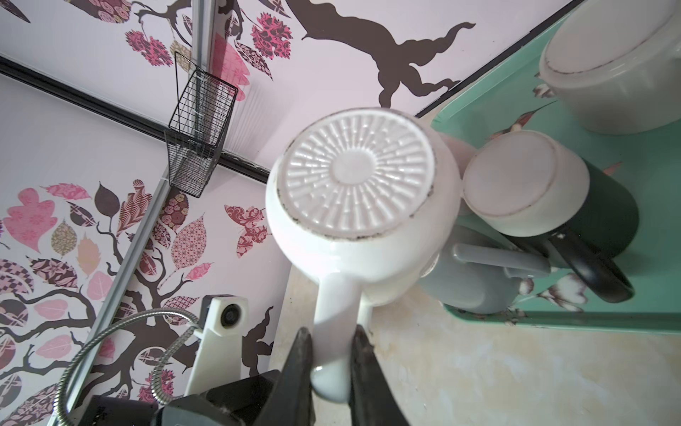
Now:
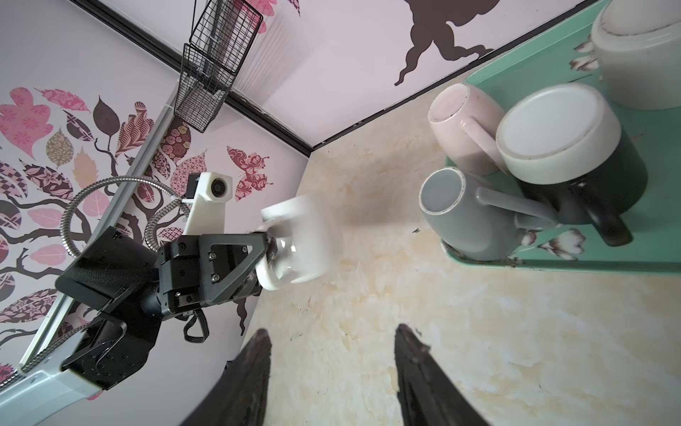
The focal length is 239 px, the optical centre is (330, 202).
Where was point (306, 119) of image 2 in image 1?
hidden
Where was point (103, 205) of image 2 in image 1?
[106, 286]
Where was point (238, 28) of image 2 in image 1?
[218, 100]
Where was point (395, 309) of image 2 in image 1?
[402, 372]
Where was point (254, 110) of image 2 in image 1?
[247, 166]
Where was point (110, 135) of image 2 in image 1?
[111, 216]
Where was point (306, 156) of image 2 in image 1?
hidden
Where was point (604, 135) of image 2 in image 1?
[569, 186]
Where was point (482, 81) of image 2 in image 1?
[453, 114]
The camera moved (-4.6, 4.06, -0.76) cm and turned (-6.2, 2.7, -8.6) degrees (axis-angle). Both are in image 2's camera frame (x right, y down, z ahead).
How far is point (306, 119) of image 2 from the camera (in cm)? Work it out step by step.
Same point in image 1: hidden, so can't triangulate
Depth by eye: about 81.1 cm
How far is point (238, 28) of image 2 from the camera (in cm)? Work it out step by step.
Same point in image 1: (218, 100)
Lens distortion: small, but non-square pixels can throw off triangulation
Depth by eye: about 55.5 cm
